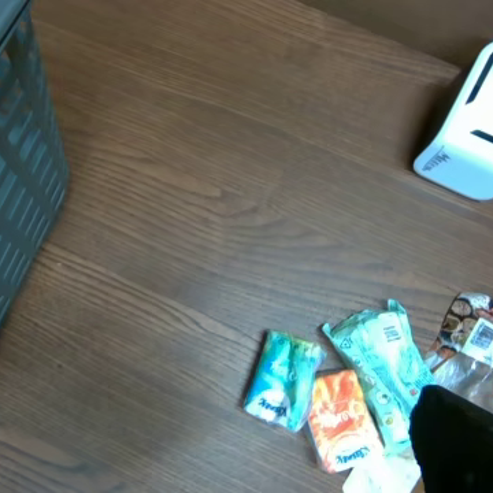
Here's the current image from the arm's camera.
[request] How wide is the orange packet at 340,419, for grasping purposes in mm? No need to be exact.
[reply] About 52 millimetres across.
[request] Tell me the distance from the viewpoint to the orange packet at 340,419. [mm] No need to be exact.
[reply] Somewhere near 380 millimetres.
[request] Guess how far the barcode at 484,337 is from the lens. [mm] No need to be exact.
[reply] Depth: 403 millimetres.
